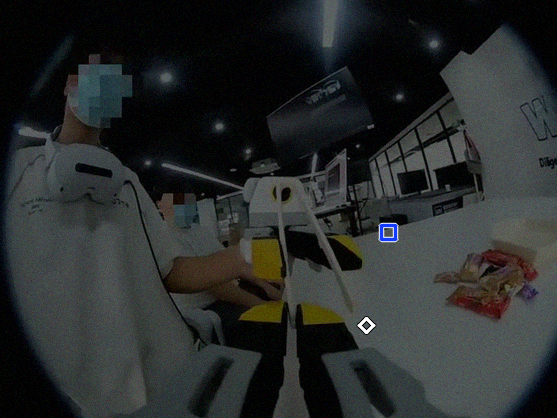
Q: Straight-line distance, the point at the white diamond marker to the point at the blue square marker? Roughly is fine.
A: ~529 mm
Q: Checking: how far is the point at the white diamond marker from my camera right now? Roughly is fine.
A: ~168 mm
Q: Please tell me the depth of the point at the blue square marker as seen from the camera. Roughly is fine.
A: ~610 mm
